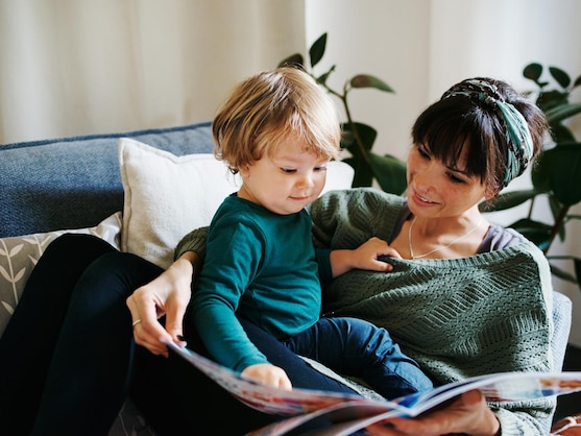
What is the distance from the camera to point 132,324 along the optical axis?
40.8 inches

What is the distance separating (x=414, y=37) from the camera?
2.18m

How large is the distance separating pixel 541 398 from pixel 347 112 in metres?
1.12

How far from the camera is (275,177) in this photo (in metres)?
1.10

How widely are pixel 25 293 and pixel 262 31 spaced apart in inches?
49.5

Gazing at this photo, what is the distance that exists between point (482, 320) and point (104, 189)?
809mm

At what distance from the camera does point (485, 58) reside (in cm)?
204

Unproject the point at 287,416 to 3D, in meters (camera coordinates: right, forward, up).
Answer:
(0.00, 0.93, -0.27)

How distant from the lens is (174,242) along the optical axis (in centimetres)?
136

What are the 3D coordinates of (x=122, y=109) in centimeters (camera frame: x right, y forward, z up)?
(-51, 205, 33)

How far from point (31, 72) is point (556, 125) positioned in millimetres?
1457

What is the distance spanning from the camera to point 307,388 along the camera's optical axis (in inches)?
39.4

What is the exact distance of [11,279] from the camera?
1219 mm

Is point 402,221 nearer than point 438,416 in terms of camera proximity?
No

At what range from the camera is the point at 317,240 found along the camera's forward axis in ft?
4.64

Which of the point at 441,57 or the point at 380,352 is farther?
the point at 441,57

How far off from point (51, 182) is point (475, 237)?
0.85 m

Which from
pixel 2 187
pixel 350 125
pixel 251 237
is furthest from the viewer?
pixel 350 125

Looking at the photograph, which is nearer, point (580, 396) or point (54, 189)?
point (54, 189)

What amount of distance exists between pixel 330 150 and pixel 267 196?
0.42 ft

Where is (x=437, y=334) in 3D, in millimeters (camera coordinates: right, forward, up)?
(259, 1190, -205)

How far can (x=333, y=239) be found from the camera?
139cm

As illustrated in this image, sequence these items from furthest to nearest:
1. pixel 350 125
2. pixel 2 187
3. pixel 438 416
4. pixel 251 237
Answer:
pixel 350 125 → pixel 2 187 → pixel 251 237 → pixel 438 416
